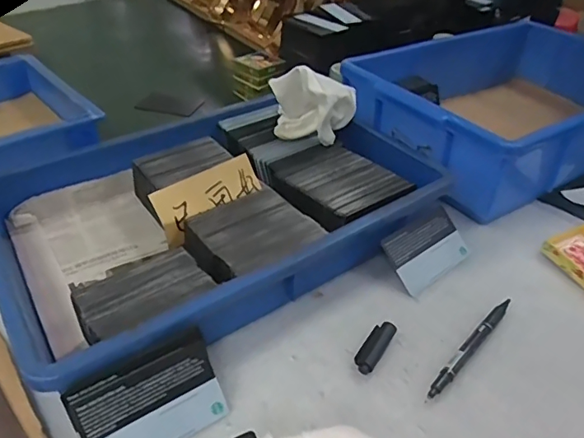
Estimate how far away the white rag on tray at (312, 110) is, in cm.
50.8
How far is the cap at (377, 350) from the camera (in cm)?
36.8
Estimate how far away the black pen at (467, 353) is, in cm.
37.7
